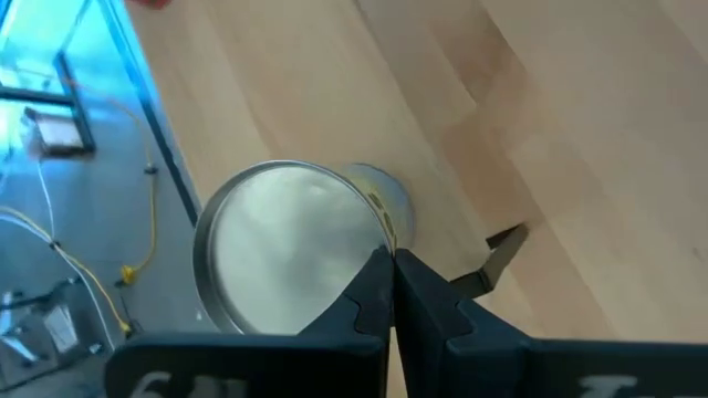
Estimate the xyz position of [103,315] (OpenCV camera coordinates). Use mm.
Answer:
(-1738, 772, 2428)

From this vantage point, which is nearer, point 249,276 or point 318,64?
point 249,276

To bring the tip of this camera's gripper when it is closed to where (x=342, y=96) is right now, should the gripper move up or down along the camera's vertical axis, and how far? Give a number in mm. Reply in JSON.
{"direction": "up", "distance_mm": 87}

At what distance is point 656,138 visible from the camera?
0.868 feet

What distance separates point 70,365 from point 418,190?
10.787ft

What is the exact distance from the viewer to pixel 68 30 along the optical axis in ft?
7.82

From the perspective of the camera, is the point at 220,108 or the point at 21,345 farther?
the point at 21,345

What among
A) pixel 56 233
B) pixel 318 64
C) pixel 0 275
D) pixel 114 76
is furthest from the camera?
pixel 0 275

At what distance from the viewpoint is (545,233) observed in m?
0.31

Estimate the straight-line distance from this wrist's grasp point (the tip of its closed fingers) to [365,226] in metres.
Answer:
0.02

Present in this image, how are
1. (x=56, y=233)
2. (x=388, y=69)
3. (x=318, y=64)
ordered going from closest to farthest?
(x=388, y=69)
(x=318, y=64)
(x=56, y=233)

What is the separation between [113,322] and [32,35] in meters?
2.10

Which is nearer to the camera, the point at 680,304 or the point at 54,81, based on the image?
the point at 680,304

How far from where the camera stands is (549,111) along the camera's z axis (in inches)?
11.73

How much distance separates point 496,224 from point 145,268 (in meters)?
2.31

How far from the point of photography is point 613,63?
27.4 centimetres

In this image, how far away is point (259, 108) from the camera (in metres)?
0.27

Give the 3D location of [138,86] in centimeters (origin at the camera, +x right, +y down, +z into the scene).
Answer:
(-126.3, -67.4, 205.4)

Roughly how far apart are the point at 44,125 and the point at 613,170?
2983 mm

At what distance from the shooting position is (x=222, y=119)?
28.4 centimetres

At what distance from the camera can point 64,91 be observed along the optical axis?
8.073 ft

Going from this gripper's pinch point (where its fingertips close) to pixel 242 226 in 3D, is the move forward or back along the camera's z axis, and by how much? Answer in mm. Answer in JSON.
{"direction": "forward", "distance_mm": 20}

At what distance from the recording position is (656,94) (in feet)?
0.86

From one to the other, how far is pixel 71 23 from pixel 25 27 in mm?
465

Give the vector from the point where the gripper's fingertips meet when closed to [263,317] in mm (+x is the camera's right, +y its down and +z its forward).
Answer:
(-44, 23, 20)

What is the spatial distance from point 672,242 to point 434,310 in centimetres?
29.6

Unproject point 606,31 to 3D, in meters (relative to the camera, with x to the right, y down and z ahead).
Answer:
(0.193, -0.133, 0.274)
